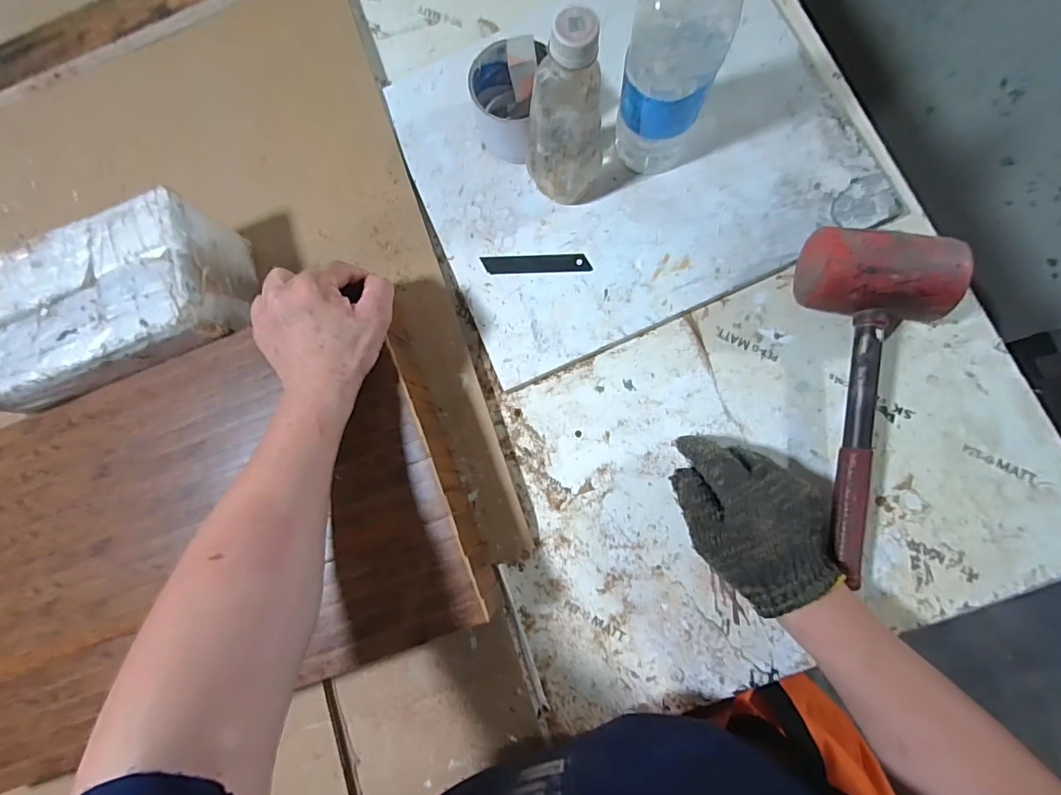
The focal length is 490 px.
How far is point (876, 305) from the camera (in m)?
0.350
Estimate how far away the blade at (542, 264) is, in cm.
45.6
